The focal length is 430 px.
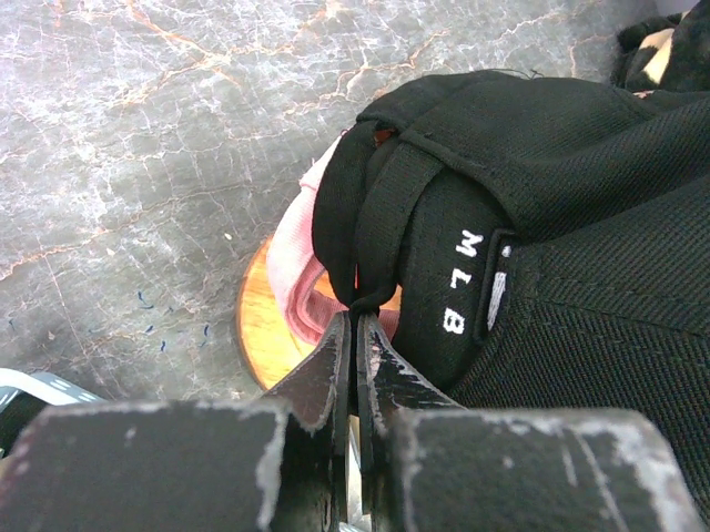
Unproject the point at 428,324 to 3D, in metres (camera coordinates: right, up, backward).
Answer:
(0.018, -0.015, -0.114)

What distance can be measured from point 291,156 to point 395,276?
231mm

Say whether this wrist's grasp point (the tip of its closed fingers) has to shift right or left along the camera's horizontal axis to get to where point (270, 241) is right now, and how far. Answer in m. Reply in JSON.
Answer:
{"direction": "left", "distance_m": 0.063}

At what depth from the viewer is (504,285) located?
0.106 metres

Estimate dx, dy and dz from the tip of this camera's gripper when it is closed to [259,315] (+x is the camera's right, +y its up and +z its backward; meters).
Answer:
(-0.065, -0.014, -0.134)

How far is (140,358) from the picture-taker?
269 mm

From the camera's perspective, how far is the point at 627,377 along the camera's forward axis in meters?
0.092

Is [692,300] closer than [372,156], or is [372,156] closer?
[692,300]

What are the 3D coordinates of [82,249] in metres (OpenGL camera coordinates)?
(-0.170, 0.009, -0.261)

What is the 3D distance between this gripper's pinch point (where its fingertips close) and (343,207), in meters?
0.040

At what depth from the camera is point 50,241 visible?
0.254m

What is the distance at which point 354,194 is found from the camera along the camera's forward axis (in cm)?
13.1

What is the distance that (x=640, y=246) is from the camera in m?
0.095

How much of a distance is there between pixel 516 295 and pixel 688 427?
0.137ft

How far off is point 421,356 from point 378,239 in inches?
1.32

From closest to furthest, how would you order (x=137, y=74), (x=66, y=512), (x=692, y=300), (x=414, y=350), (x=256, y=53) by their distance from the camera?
(x=66, y=512), (x=692, y=300), (x=414, y=350), (x=137, y=74), (x=256, y=53)

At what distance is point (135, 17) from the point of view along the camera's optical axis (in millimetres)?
288

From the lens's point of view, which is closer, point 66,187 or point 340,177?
point 340,177

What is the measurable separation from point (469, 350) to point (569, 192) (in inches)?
1.81

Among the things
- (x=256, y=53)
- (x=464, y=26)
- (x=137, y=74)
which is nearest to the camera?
(x=137, y=74)

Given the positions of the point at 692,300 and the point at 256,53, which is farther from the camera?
the point at 256,53

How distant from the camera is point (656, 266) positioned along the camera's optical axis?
0.092 m

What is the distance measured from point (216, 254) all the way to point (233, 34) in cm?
16.4

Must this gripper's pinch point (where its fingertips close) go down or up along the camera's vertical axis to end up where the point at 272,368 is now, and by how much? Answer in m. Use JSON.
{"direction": "down", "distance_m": 0.048}

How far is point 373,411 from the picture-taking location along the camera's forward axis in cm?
7.0

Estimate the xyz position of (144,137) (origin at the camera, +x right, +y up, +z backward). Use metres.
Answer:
(-0.143, 0.084, -0.283)

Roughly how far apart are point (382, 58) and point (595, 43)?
0.306 m
